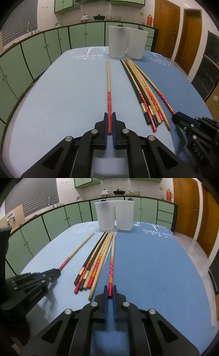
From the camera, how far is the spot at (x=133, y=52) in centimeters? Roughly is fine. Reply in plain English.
About 29 cm from the camera.
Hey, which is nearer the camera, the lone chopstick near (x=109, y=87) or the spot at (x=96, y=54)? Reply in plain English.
The lone chopstick near (x=109, y=87) is closer to the camera.
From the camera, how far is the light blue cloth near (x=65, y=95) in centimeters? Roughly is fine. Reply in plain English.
16 cm from the camera.
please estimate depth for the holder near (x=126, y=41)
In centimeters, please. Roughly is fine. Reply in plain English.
It's about 27 cm away.
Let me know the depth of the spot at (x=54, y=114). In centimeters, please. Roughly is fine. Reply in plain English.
Estimated at 13 cm.
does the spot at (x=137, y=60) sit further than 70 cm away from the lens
no
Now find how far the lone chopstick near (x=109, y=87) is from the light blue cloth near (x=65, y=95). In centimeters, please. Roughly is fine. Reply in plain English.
Around 9 cm.
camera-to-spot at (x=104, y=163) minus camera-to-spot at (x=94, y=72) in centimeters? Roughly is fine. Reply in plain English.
Roughly -14 cm.
